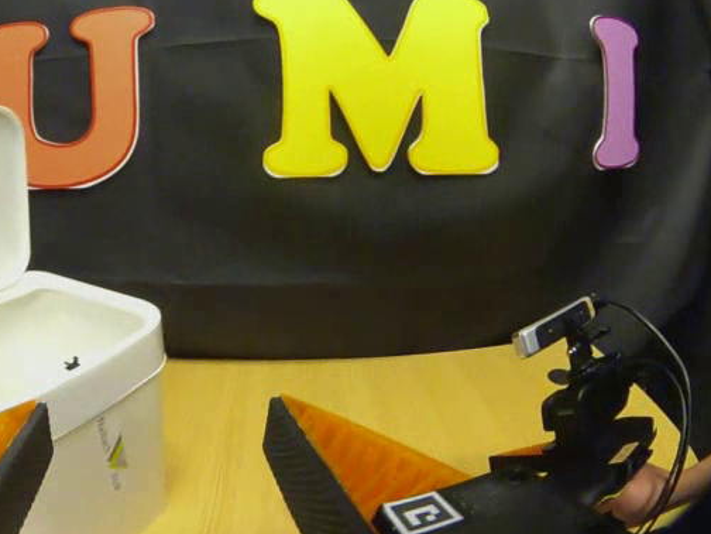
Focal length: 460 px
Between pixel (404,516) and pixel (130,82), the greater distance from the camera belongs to pixel (130,82).
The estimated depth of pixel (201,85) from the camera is 52.4 centimetres.
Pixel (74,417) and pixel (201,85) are 48.9 centimetres apart.
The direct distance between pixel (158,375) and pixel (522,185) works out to 56.8 centimetres.
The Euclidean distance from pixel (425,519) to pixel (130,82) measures 62.6 centimetres.
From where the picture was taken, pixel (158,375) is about 30.8 centimetres away.
